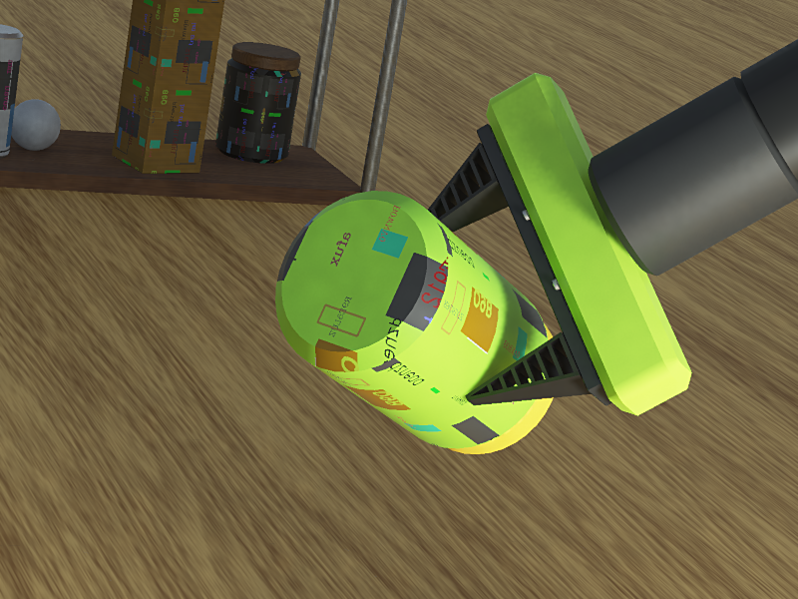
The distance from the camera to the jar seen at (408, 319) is 2.8 feet.
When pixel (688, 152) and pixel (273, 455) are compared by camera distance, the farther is pixel (273, 455).
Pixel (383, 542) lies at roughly 5.4 feet from the camera.
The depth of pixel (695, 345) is 7.4 feet.
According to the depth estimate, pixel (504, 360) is 3.0 feet from the camera.
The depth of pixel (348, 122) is 9.6 feet.
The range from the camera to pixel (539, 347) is 2.9 feet.
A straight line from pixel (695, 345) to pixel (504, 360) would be 4.5 feet long.
